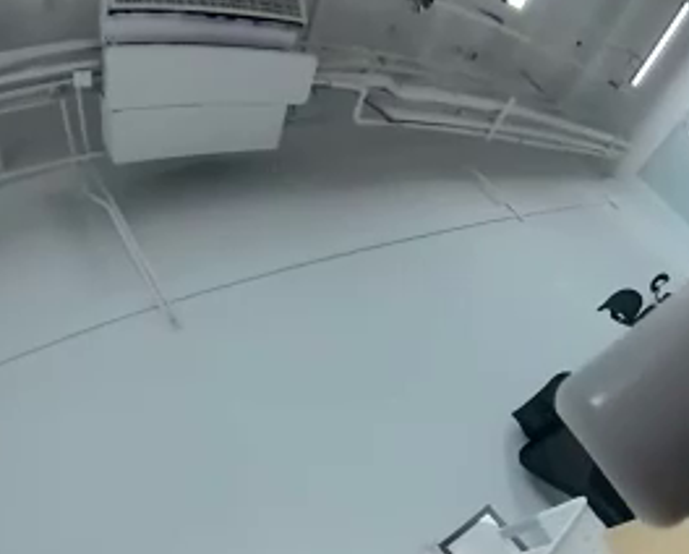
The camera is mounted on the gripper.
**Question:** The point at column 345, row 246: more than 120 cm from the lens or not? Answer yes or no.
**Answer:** yes

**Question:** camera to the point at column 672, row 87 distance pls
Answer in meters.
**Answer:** Somewhere near 4.253 m.

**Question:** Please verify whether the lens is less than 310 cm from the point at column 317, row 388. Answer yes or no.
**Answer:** yes

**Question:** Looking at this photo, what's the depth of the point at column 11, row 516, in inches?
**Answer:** 29.3 in from the camera.

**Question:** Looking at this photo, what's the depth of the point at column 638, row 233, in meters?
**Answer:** About 3.806 m from the camera.

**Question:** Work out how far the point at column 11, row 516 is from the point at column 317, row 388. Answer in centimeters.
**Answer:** It's about 102.0 cm.

